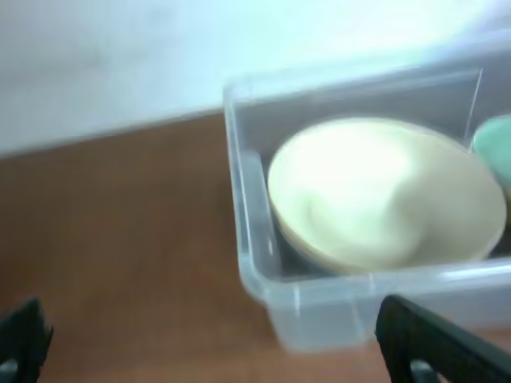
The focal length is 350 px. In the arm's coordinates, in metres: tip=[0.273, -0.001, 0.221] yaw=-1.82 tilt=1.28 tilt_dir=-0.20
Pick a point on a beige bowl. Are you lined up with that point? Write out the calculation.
Beige bowl: pixel (389, 203)
Going straight down, the gripper lands: below the picture
Gap right in the picture ≈ 0.151 m
Gap up in the picture ≈ 0.213 m
Picture right, in the arm's axes = (cos(yaw), sin(yaw)) = (cos(-1.82), sin(-1.82)) = (-0.247, -0.969)
Picture up, in the arm's axes = (-sin(yaw), cos(yaw)) = (0.969, -0.247)
Move = gap right × picture right + gap up × picture up = 0.151 × (-0.247, -0.969) + 0.213 × (0.969, -0.247) = (0.169, -0.199) m
Goal = tip + move = (0.273, -0.001) + (0.169, -0.199) = (0.442, -0.200) m
Distance to move = √(0.169² + (-0.199)²) = 0.261 m
Lined up (within 0.02 m)? 0.261 ≥ 0.02, so no
